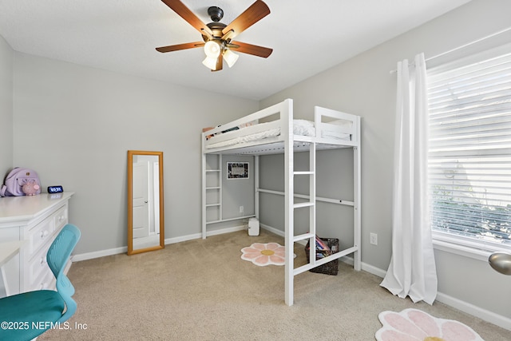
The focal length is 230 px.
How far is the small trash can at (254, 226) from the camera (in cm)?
366.4
